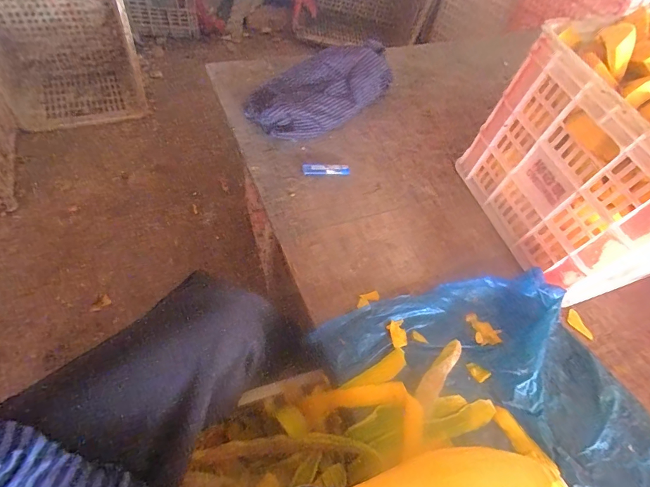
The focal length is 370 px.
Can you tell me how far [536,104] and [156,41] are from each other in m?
1.456

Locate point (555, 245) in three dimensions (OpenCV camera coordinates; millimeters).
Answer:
(377, 4, 610)

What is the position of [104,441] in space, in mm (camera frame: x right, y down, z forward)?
(-213, 191, 359)

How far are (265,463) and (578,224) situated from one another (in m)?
0.580

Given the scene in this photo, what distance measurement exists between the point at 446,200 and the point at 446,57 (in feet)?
1.635

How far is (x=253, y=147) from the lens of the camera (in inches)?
27.90

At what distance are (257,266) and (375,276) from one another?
43.2 centimetres

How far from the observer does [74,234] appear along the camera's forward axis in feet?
3.152

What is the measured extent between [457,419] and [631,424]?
250 mm

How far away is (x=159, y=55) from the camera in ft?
4.599

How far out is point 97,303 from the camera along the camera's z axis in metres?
0.870

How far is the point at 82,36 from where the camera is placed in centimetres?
118.0

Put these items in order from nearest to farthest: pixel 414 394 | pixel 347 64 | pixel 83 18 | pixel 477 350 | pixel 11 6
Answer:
pixel 414 394 → pixel 477 350 → pixel 347 64 → pixel 11 6 → pixel 83 18

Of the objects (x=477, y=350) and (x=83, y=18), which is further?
(x=83, y=18)

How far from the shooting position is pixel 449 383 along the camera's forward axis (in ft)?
1.753

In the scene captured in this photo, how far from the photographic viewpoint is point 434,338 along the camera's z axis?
565 millimetres

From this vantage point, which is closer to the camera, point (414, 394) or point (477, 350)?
point (414, 394)

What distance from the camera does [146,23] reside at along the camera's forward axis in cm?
141.0

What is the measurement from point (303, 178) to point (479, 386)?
0.444 meters

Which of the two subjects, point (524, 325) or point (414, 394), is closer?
point (414, 394)

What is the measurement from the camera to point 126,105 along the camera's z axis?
1.190 m

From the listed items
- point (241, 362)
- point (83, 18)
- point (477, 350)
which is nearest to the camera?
point (241, 362)

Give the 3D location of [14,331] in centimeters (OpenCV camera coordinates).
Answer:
(-67.9, 19.2, 81.4)
